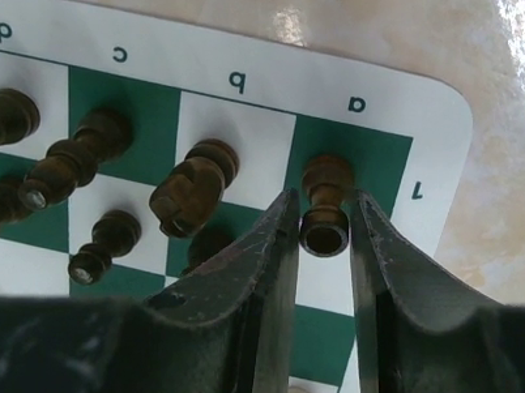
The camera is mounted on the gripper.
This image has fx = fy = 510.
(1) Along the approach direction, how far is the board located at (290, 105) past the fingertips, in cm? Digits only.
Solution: 2.9
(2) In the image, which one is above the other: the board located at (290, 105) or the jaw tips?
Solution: the board located at (290, 105)
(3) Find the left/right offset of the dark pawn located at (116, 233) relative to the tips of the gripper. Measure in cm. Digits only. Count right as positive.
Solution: -7.1
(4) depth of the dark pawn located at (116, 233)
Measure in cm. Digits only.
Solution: 17.3
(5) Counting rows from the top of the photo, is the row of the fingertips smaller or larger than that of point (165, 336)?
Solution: smaller
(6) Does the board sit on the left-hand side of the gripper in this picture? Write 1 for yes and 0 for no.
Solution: 1
